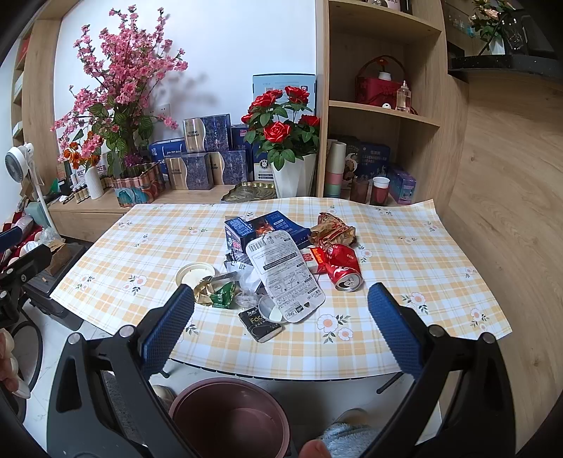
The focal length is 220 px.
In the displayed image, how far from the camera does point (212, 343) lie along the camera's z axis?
319mm

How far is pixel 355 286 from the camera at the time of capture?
0.409 meters

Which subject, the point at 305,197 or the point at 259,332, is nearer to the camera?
the point at 259,332

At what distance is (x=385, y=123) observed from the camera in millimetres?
861

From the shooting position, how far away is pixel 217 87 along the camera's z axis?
0.874 meters

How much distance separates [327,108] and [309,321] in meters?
0.573

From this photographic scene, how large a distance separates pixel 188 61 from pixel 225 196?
0.766 m

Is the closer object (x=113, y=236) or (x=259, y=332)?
(x=259, y=332)

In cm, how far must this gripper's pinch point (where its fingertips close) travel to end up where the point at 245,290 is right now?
27.5

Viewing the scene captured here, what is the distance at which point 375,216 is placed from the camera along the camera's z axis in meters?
0.679

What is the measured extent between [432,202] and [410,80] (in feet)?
1.772

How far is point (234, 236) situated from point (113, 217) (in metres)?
0.837

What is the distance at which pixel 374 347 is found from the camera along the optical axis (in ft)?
1.004

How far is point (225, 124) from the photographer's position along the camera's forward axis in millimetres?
817

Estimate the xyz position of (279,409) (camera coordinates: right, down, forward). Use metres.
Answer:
(-0.004, 0.373, 0.324)

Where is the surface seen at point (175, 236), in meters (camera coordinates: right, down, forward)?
(-0.314, 0.032, 0.582)

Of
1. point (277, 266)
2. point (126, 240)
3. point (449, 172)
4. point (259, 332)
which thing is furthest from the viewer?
point (449, 172)

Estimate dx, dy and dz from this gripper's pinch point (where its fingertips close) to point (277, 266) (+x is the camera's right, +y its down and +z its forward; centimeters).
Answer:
(-1.0, 3.6, 26.2)

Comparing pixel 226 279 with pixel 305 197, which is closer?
pixel 226 279

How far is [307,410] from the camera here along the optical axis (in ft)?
1.819

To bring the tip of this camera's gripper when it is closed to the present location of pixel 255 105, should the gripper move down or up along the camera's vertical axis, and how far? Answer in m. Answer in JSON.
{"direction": "up", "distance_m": 0.397}

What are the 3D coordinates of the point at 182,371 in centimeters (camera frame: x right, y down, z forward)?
(-39.8, 58.0, 65.6)

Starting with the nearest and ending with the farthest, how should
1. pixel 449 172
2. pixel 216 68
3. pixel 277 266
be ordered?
pixel 277 266 < pixel 449 172 < pixel 216 68

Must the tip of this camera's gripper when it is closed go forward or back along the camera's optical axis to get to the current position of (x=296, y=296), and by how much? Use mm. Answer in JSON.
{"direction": "forward", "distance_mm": 251}

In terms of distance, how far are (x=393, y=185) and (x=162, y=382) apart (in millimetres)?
1281

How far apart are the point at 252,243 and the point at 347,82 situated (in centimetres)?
84.8

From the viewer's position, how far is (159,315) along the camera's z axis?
0.076 m
